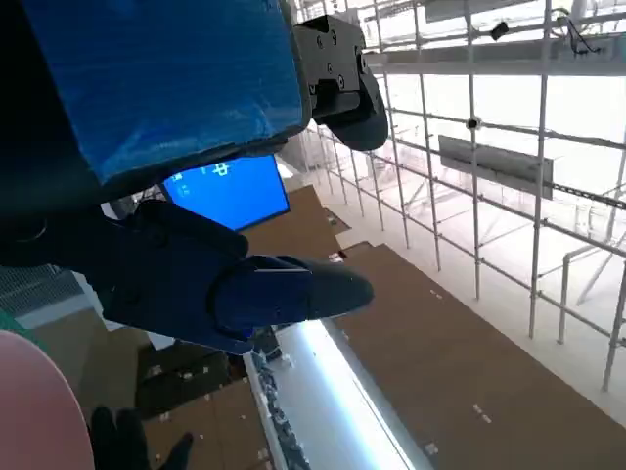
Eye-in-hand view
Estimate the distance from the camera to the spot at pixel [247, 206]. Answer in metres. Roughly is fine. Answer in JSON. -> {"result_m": 1.2}
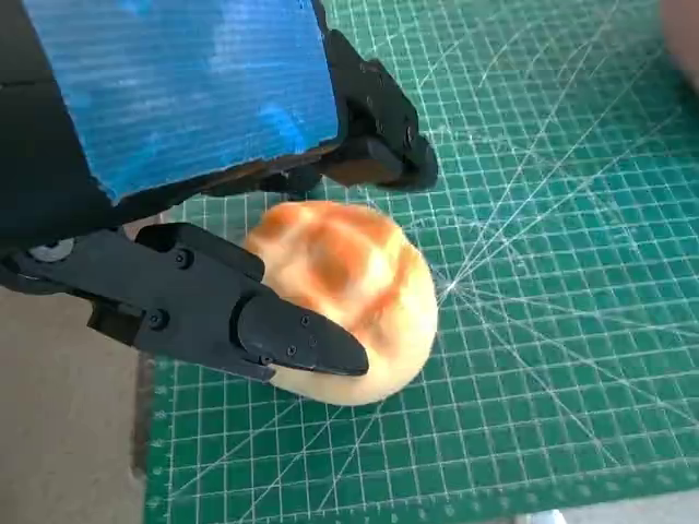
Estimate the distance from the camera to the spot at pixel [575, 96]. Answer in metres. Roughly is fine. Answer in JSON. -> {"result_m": 0.2}
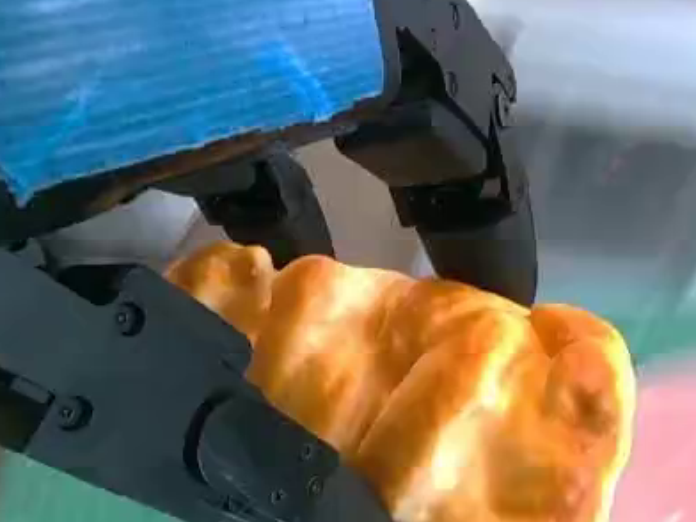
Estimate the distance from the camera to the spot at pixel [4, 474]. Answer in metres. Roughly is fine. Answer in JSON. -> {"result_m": 0.4}
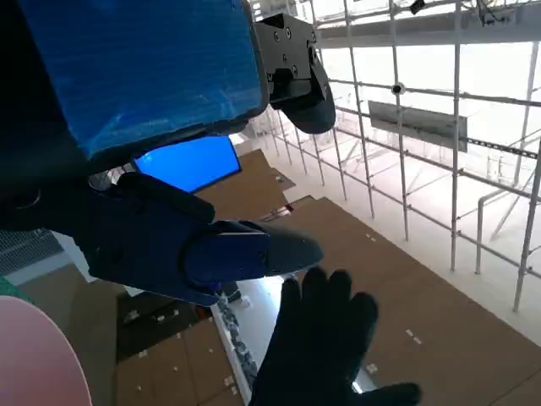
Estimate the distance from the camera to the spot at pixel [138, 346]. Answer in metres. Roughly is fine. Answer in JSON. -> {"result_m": 2.6}
